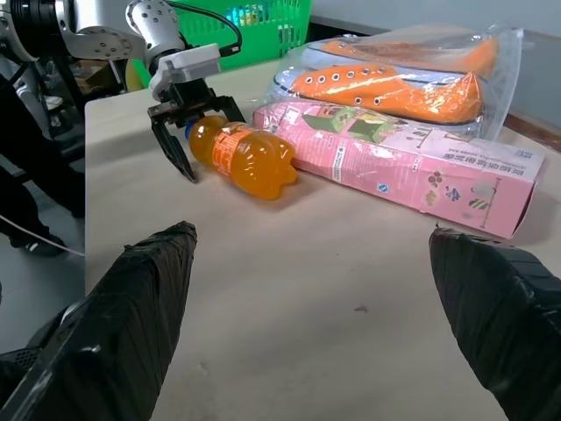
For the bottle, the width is 51 millimetres.
